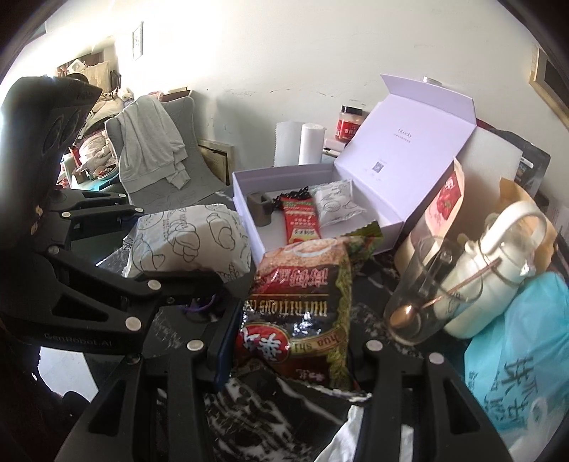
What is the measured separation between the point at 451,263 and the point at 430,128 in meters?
0.249

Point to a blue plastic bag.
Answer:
(526, 355)

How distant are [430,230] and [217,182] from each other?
0.976 m

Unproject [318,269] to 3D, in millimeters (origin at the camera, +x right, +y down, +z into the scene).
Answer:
(13, 9, 83)

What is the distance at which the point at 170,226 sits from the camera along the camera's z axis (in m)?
0.117

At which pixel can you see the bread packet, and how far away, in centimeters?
(189, 245), 11.2 centimeters

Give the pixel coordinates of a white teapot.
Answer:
[498,270]

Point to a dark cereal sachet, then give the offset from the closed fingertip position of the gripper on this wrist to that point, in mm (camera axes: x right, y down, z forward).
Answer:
(302, 299), offset (6, -17, -51)

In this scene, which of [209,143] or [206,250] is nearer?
[206,250]

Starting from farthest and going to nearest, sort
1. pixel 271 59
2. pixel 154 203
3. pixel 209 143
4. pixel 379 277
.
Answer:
pixel 209 143 > pixel 154 203 > pixel 271 59 > pixel 379 277

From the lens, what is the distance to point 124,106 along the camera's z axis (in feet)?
4.785

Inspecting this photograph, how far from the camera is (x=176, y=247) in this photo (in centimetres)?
10.9

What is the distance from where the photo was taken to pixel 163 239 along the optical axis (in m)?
0.110

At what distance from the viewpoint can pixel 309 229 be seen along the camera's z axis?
34.5 centimetres

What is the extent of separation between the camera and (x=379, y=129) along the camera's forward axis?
0.371 m

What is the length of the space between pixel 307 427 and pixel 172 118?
116.1 cm

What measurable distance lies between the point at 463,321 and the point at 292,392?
220 millimetres

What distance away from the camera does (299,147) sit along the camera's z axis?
0.499m

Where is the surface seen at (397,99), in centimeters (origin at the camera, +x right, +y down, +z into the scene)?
(24.5, -31.4, 34.4)

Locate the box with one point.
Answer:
(245, 192)

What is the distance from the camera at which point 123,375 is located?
0.051 m

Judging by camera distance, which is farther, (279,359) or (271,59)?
(271,59)

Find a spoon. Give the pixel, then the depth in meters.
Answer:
[402,317], 0.208 meters
